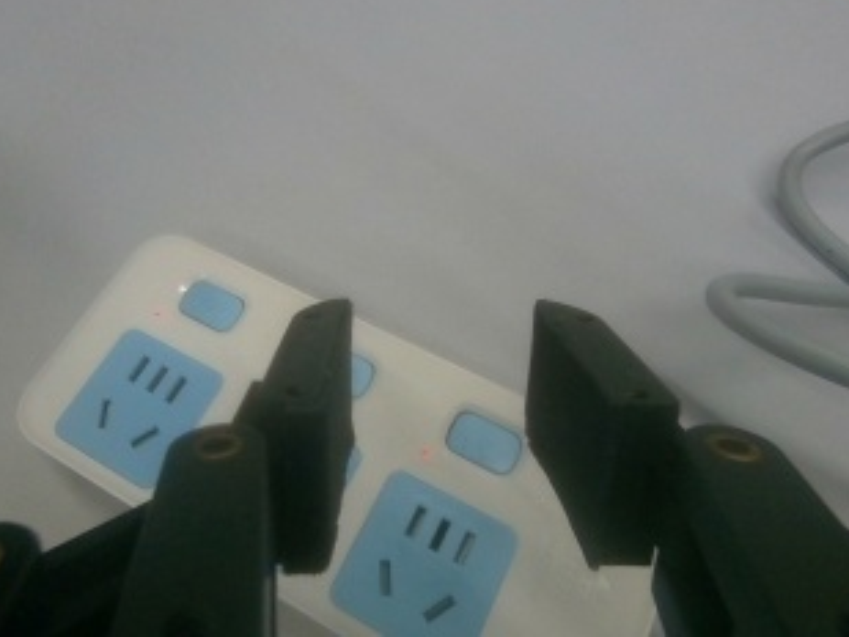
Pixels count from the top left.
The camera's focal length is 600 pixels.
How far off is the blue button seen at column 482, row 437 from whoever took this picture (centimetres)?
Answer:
15.0 cm
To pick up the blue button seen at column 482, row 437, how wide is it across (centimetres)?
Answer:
1.1 cm
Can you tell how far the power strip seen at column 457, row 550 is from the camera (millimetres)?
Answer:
139 mm
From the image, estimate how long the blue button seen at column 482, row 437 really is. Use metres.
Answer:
0.018 m
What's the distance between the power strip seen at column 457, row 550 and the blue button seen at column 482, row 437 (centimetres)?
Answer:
2.7 cm
